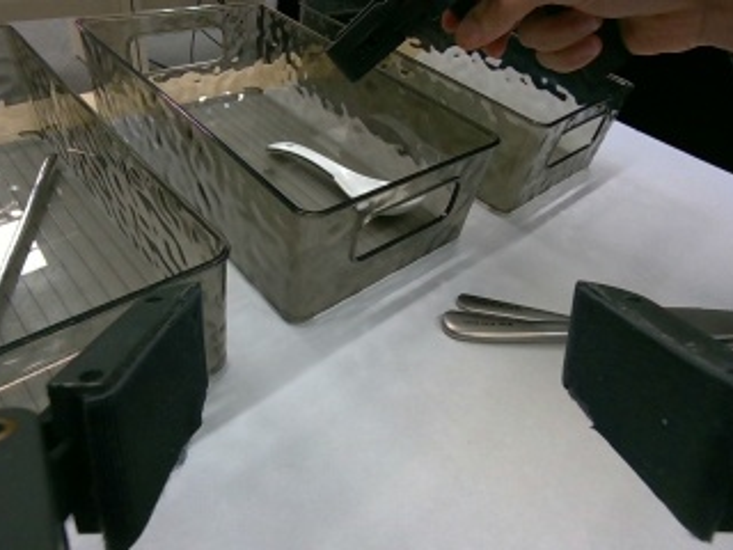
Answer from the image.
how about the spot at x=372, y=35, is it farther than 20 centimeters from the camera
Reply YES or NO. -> YES.
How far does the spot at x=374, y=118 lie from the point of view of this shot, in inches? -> About 14.7 inches.
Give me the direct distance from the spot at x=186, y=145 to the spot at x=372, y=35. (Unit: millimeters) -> About 118 millimeters.
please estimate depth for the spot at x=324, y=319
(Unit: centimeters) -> About 27.7 centimeters.
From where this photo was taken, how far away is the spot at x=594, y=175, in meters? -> About 0.455 meters.
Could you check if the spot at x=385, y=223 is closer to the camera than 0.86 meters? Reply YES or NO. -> YES.
